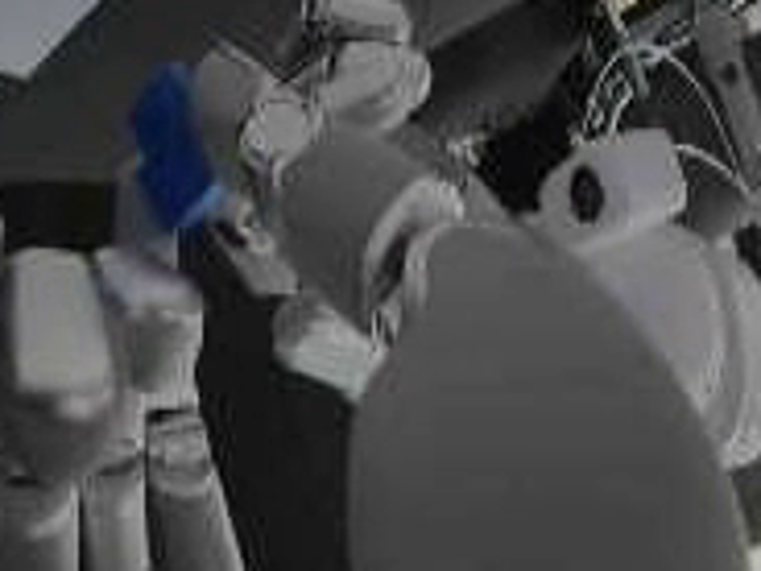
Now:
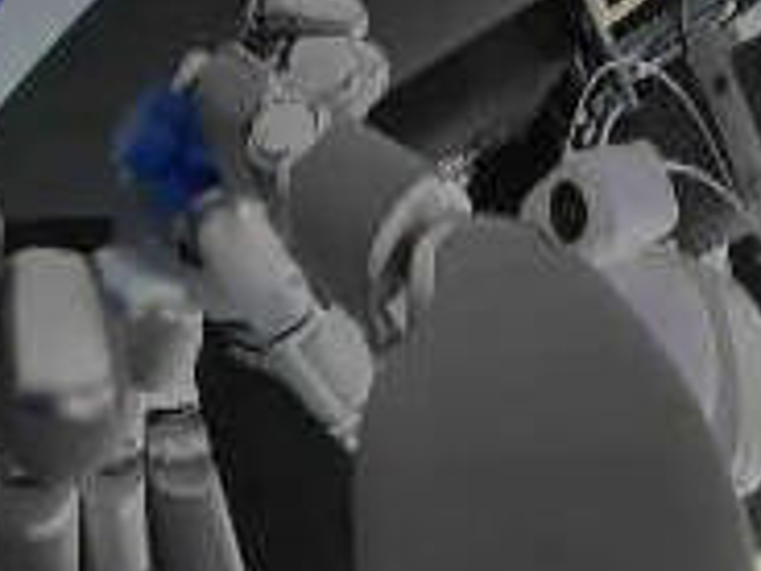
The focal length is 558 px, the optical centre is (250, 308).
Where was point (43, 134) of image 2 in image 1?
[75, 97]
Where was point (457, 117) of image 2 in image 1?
[468, 97]
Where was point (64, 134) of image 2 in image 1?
[95, 98]
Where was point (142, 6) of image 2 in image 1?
out of view
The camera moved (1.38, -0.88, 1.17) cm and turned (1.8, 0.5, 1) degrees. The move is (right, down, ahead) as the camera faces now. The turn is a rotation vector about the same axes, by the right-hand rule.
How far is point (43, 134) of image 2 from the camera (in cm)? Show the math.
In image 1: (75, 97)
Lens distortion: too large to triangulate
Depth: about 34.5 cm
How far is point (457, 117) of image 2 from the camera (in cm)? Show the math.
In image 1: (468, 97)
Lens distortion: too large to triangulate
Depth: about 128.3 cm
